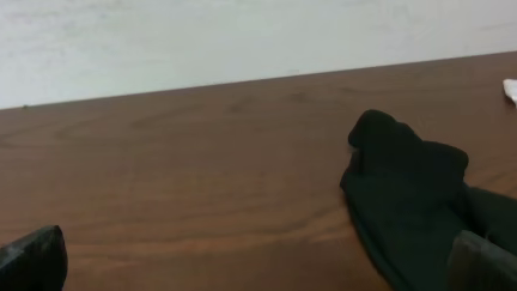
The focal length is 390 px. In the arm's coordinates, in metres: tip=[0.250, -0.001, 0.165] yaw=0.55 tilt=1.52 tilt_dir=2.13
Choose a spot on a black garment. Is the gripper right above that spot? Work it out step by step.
Black garment: at (413, 202)
Going straight down, the gripper lands: below the image
Offset right in the image ≈ 0.106 m
Offset up in the image ≈ 0.174 m
Image right, in the arm's axes = (cos(yaw), sin(yaw)) = (cos(0.55), sin(0.55)) = (0.853, 0.523)
Image up, in the arm's axes = (-sin(yaw), cos(yaw)) = (-0.523, 0.853)
Move = offset right · image right + offset up · image up = 0.106 · (0.853, 0.523) + 0.174 · (-0.523, 0.853) = (-0.001, 0.204) m
Target = tip + move = (0.250, -0.001) + (-0.001, 0.204) = (0.249, 0.203) m
Distance to move = √((-0.001)² + 0.204²) = 0.204 m
Lined up (within 0.02 m)? 0.204 ≥ 0.02, so no
